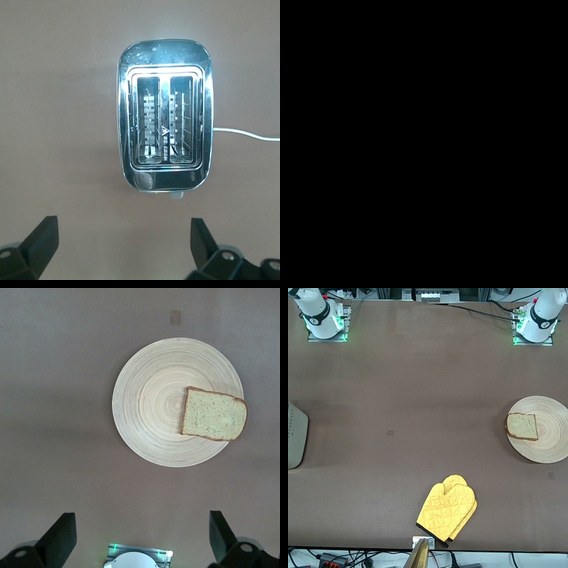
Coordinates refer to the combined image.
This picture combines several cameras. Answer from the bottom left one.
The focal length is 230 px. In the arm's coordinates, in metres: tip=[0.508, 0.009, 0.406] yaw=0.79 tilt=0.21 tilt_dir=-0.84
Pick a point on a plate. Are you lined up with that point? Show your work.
Plate: at (150, 405)
Spot straight below the gripper: (155, 407)
Gap right in the image ~ -0.013 m
Gap up in the image ~ 0.005 m
Image right, in the arm's axes = (cos(yaw), sin(yaw)) = (cos(0.79), sin(0.79)) = (0.704, 0.710)
Image up, in the arm's axes = (-sin(yaw), cos(yaw)) = (-0.710, 0.704)
Move = gap right * image right + gap up * image up = -0.013 * (0.704, 0.710) + 0.005 * (-0.710, 0.704) = (-0.013, -0.006) m
Goal = tip + move = (0.508, 0.009) + (-0.013, -0.006) = (0.495, 0.003) m
Distance to move = sqrt((-0.013)**2 + (-0.006)**2) = 0.014 m
Lined up (within 0.02 m)? 0.014 < 0.02, so yes
